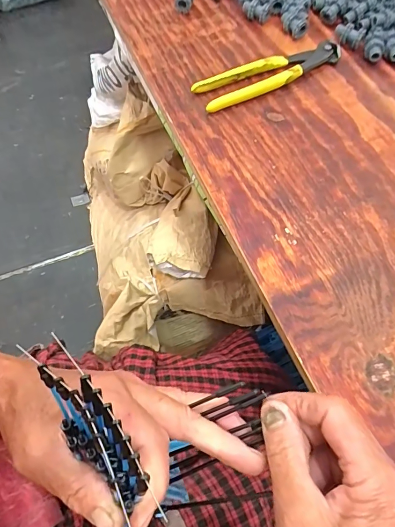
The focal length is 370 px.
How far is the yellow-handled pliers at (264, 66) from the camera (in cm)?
46.1
